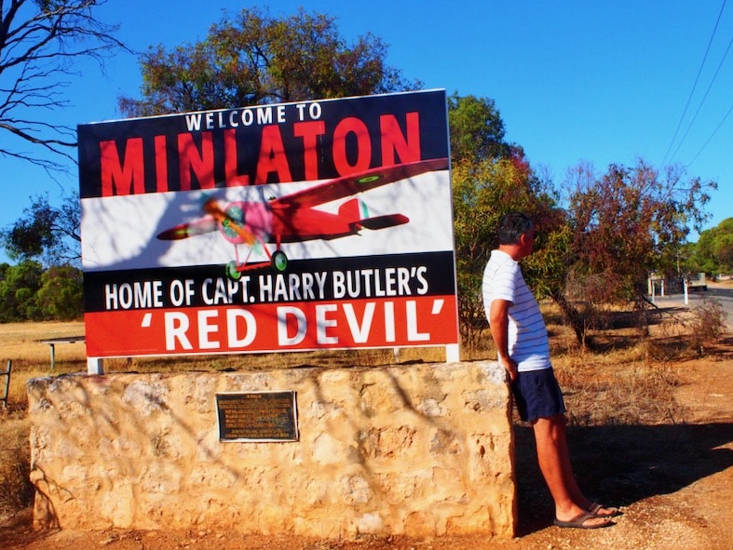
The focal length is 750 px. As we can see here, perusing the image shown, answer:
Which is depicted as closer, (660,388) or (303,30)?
(660,388)

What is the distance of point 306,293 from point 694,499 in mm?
2868

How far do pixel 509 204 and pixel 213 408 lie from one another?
32.9 ft

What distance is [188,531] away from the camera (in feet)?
16.0

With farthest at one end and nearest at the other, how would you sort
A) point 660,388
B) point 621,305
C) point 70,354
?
point 70,354 → point 621,305 → point 660,388

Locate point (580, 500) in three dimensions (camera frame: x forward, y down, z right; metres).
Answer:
(4.60, 1.39, 1.33)

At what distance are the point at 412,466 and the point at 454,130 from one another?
104 ft

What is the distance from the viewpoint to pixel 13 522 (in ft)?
17.6

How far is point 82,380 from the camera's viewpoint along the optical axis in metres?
5.08

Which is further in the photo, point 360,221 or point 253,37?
point 253,37

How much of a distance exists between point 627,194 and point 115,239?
10.9 metres

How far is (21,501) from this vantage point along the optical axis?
18.9 ft

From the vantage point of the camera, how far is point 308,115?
5.05m

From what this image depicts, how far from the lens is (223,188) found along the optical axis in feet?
16.9

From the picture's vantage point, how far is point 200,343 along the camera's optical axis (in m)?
5.12

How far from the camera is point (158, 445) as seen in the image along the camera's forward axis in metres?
4.94

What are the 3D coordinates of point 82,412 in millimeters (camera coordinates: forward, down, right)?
(5078, 923, -1900)

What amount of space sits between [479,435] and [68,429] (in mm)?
2747

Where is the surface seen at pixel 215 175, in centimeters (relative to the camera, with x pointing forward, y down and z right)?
(518, -68, -103)

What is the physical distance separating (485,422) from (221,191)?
2.33 m

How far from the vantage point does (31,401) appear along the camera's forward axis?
519cm

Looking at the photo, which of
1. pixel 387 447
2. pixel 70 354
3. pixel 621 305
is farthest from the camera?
pixel 70 354

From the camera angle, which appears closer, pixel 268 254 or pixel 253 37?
pixel 268 254
